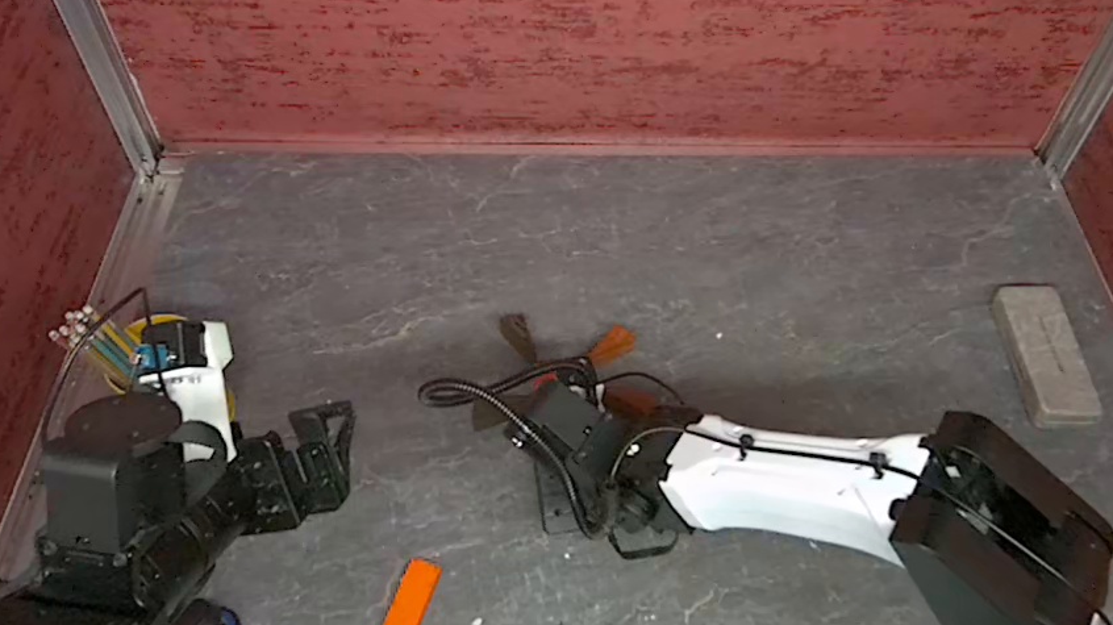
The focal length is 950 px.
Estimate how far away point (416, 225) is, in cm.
115.9
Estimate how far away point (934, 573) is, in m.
0.49
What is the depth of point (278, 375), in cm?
101.9
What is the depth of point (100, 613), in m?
0.47
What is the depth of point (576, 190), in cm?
119.6
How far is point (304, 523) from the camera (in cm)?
61.0
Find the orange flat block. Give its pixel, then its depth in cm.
(416, 588), 87.2 cm
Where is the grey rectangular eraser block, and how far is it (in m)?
(1033, 317), 1.037 m
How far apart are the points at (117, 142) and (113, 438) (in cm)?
83.4
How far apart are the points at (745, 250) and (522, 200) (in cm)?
27.8
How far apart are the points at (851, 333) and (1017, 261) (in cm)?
23.8
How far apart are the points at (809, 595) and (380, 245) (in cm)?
60.9
